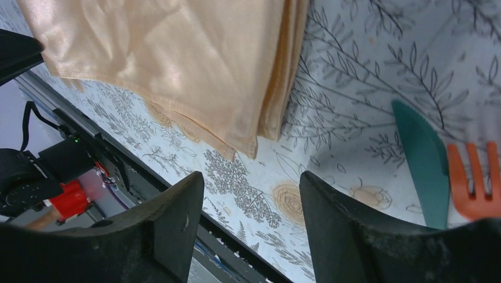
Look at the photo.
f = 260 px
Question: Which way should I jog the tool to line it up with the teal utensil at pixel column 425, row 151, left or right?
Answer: right

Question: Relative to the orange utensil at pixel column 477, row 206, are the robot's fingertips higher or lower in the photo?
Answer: higher

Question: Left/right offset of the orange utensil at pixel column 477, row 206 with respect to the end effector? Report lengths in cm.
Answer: right by 9.1

